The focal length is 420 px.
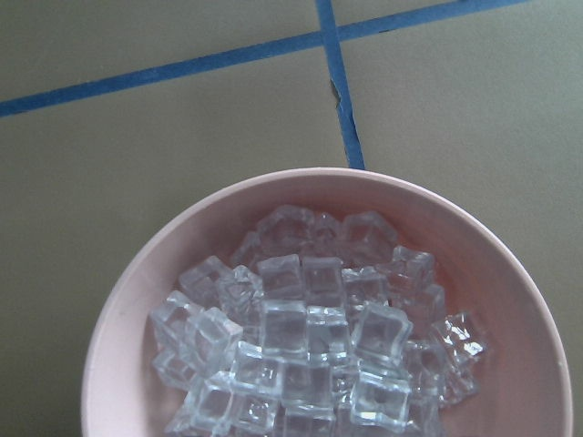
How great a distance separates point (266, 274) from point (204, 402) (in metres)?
0.070

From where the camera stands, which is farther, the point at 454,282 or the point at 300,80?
the point at 300,80

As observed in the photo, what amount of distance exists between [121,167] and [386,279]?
0.185 m

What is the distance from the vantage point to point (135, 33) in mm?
282

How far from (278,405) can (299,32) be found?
0.227 meters

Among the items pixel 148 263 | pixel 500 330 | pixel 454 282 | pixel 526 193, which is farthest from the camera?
pixel 526 193

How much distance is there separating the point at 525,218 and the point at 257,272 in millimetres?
176

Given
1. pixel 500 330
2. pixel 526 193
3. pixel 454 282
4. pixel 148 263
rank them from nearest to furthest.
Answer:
pixel 148 263
pixel 500 330
pixel 454 282
pixel 526 193

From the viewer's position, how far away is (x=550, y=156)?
270 millimetres

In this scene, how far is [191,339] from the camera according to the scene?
21.2 centimetres

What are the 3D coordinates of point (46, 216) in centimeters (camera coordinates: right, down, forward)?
(-16.4, -0.1, 28.1)

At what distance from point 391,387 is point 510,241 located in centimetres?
13.4

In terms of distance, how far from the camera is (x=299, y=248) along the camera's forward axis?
0.742 ft

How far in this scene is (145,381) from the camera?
0.219 m

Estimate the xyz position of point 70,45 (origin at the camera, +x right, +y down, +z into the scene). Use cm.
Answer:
(-15.0, -11.6, 28.4)

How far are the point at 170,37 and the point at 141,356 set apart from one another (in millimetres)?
202

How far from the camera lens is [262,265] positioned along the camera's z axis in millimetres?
224

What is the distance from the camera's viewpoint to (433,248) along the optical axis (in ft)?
0.720

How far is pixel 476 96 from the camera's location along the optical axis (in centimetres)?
27.3

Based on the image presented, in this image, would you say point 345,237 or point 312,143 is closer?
point 345,237

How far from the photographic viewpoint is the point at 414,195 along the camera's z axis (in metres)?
0.177

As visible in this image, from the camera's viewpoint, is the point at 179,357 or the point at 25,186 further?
the point at 25,186

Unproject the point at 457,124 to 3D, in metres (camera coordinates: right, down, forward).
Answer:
(0.107, -0.060, 0.273)
